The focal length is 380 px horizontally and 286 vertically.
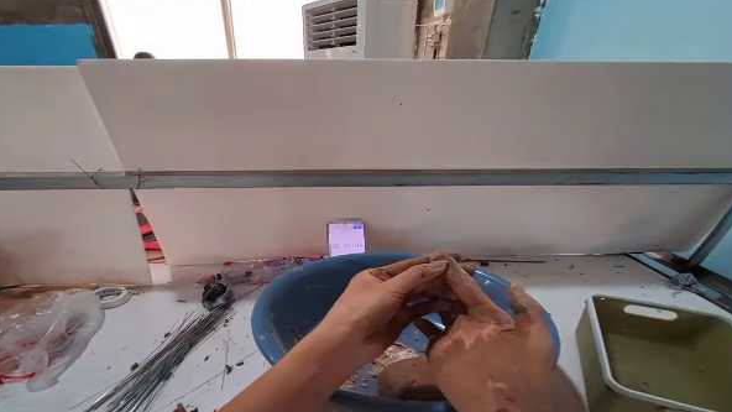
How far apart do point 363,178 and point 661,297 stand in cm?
70.7

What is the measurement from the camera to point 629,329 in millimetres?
629

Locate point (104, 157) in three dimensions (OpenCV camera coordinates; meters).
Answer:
(-0.464, -0.112, 0.665)

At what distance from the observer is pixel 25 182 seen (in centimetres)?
66.5

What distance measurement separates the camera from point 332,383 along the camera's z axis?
0.297m

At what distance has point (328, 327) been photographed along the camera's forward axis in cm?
30.4

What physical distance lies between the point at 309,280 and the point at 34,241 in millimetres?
599

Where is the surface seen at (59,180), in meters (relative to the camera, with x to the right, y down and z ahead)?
(-0.561, -0.063, 0.666)

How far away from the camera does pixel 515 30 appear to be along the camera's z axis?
2063mm

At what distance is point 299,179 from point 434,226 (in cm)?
38.2

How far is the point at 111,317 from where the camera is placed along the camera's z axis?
63.1cm

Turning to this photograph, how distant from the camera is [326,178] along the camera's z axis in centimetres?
70.5

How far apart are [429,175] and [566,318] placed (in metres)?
0.435

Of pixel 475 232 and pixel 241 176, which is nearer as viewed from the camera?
pixel 241 176

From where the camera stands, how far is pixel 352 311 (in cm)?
31.0

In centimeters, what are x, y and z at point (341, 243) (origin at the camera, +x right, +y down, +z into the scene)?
(-5.6, 11.1, 82.3)

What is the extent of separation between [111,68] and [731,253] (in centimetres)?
162.4

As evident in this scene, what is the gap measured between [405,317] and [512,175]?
534 mm

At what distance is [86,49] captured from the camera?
3746mm
